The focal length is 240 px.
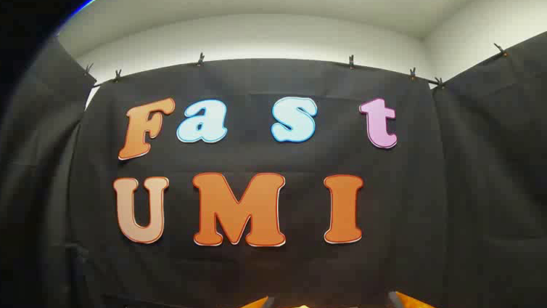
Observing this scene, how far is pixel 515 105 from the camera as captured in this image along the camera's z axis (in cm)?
64.1

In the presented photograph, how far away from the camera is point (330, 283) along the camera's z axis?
0.82m

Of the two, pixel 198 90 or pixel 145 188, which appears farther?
pixel 198 90

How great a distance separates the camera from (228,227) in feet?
3.00

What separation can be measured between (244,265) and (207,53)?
1510 mm

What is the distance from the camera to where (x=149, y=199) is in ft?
3.21

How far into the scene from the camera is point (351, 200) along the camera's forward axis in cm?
95.8

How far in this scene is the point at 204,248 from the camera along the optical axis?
887 millimetres

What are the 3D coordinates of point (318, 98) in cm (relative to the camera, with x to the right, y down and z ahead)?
(21.6, -33.3, 118.8)

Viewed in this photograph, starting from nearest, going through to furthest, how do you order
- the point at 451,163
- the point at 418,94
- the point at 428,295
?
1. the point at 428,295
2. the point at 451,163
3. the point at 418,94

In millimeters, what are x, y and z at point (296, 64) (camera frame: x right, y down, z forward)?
(103, -598, 1302)

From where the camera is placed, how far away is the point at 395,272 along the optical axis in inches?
32.35

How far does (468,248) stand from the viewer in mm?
736

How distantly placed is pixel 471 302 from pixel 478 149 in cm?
86.6

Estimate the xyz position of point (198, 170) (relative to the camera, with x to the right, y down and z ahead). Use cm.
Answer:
(-33.7, 6.5, 103.1)

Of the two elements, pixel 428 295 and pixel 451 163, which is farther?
pixel 451 163

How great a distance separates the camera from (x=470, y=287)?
2.077ft

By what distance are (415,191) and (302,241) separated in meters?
0.61

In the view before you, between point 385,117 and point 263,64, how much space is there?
76.3 cm

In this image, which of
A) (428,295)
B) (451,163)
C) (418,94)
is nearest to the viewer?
(428,295)

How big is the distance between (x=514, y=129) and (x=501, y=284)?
2.622 ft

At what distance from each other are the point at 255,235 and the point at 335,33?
67.73 inches
